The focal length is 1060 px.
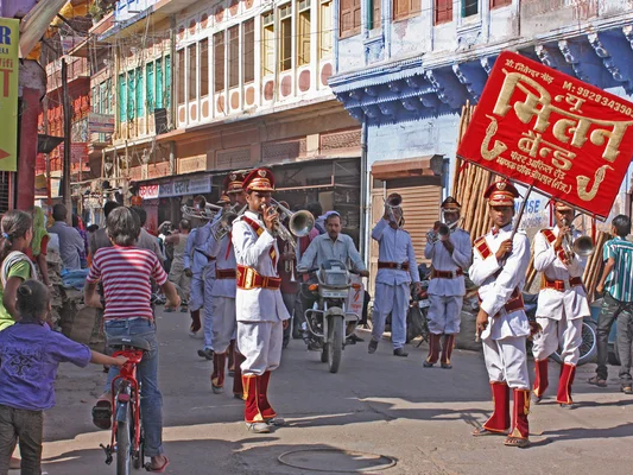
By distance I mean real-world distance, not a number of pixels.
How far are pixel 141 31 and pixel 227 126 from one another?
8.47 metres

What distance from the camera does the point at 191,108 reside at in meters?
33.5

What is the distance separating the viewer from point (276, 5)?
27.6 m

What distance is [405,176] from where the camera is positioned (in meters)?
22.0

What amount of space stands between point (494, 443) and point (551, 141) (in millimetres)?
2698

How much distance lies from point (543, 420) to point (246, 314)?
2830 millimetres

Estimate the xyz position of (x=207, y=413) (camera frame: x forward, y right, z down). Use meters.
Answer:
(9.19, -0.95, 1.53)

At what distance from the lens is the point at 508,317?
27.1 feet

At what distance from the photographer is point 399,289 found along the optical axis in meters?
14.1

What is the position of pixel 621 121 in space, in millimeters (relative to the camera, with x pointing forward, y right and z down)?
(9190, 2667, -1012)

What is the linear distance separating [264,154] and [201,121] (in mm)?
4867

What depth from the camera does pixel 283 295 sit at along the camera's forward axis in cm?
1268

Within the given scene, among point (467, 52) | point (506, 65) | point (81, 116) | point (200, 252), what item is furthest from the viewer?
point (81, 116)

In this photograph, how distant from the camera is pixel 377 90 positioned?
74.3ft

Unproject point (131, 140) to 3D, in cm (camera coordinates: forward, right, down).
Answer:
(3803, -666, -348)

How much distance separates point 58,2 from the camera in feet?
28.6

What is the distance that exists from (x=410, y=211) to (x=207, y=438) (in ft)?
47.9

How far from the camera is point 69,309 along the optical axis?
12.8 m

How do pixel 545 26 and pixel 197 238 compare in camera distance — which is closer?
pixel 197 238

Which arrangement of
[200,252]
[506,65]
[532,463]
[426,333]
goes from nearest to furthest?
1. [532,463]
2. [506,65]
3. [200,252]
4. [426,333]

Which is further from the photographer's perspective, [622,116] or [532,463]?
[622,116]

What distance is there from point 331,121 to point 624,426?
17.1 metres

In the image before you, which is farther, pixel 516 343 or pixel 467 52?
pixel 467 52
